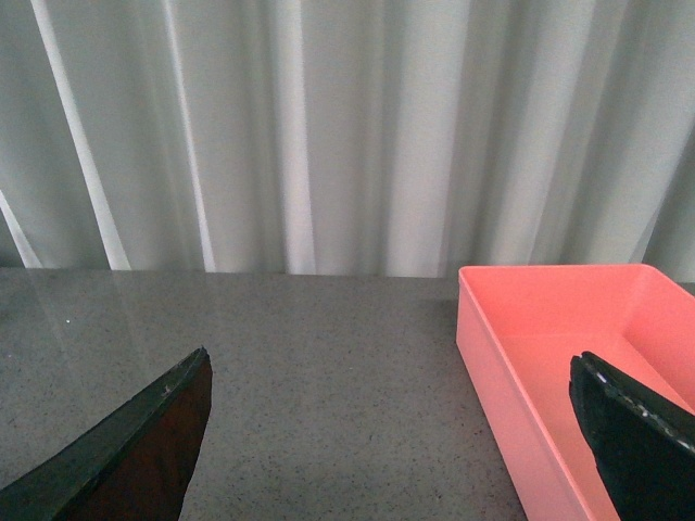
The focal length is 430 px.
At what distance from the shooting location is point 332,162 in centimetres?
61.9

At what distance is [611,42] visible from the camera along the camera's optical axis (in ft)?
1.795

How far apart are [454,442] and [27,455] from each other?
40.9 centimetres

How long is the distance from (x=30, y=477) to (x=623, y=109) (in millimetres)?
721

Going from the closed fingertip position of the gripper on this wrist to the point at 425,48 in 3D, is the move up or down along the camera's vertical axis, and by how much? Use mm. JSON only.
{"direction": "up", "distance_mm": 294}

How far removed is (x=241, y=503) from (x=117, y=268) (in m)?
0.497

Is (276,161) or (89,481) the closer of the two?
(89,481)

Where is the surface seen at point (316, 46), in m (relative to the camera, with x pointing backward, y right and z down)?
(-0.530, -0.038, -0.271)

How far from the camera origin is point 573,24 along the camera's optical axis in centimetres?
51.5

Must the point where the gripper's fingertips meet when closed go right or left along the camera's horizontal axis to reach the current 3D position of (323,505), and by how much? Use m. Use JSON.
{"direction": "left", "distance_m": 0.029}

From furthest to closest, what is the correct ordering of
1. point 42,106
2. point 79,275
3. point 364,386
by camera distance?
point 79,275 → point 42,106 → point 364,386

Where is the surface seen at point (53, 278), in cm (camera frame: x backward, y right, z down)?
(-69.6, -47.8, 2.1)

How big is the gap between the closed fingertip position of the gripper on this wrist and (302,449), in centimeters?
35.4

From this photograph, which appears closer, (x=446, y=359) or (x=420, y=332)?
(x=446, y=359)

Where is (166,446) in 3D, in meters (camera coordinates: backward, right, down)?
(-0.081, -0.034, 0.034)

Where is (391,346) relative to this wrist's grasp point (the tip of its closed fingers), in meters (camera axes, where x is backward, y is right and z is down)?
(-0.448, 0.048, 0.080)

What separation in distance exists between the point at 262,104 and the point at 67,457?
0.620 metres

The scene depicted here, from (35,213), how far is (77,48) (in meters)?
0.280

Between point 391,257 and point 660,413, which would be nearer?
point 660,413

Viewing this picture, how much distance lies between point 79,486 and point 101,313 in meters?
0.633

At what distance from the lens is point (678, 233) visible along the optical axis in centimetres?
67.8

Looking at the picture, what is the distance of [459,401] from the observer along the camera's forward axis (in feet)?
1.531

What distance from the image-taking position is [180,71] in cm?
54.4

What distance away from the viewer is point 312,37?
52.3 cm

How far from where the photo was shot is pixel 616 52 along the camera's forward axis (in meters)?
0.554

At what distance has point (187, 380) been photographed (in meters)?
0.087

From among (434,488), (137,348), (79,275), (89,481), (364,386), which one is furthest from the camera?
(79,275)
